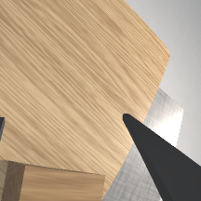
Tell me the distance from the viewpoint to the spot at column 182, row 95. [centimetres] About 176.6 centimetres from the camera.
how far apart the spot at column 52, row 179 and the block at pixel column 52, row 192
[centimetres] 0.9 centimetres
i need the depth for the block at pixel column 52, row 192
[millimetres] Close to 153 millimetres.
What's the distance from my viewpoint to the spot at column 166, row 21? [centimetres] Depth: 185.1 centimetres.
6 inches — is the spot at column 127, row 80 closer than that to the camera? no
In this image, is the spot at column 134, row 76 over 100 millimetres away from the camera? yes
